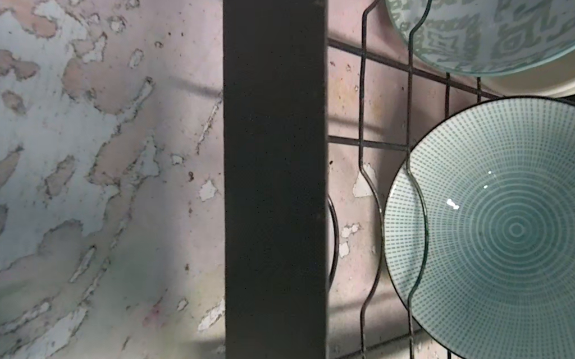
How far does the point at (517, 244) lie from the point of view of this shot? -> Roughly 18.6 centimetres.
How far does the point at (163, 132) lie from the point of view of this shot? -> Roughly 14.3 centimetres.
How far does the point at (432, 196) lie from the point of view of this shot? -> Roughly 20.3 centimetres.
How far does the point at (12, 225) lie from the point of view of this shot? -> Roughly 11.5 centimetres.
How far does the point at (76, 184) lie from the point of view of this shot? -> Roughly 12.5 centimetres.
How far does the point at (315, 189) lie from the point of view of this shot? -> Roughly 9.2 centimetres.
